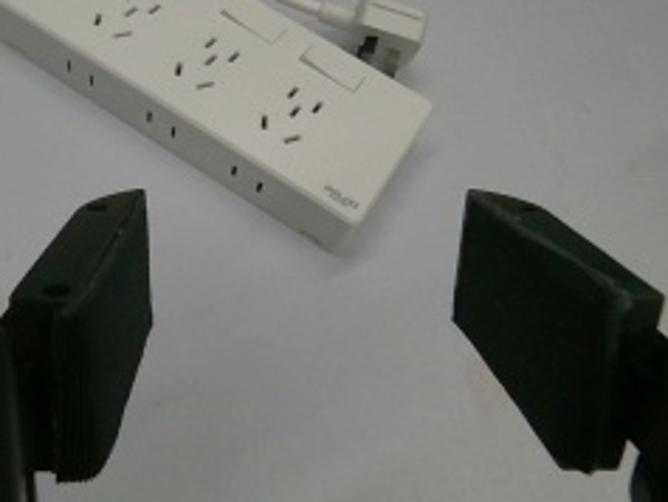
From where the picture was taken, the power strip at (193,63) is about 25.6 centimetres away.
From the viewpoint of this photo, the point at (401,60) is 31.3 centimetres away.
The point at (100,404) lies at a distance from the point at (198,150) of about 18.9 centimetres.
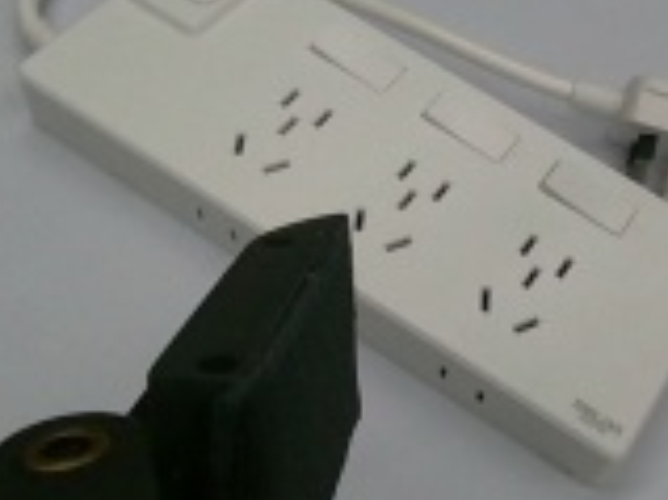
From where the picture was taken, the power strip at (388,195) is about 27.3 centimetres away.
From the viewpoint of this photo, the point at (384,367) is 27.0 centimetres away.
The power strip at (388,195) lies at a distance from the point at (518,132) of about 4.8 centimetres.
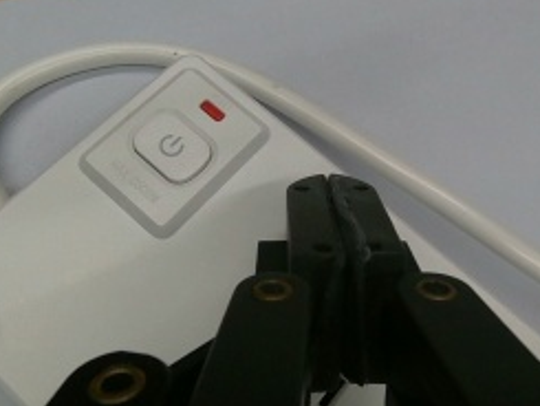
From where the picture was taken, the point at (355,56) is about 15.6 centimetres away.
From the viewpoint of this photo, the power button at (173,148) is 11.5 centimetres away.
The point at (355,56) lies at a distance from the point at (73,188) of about 9.6 centimetres.
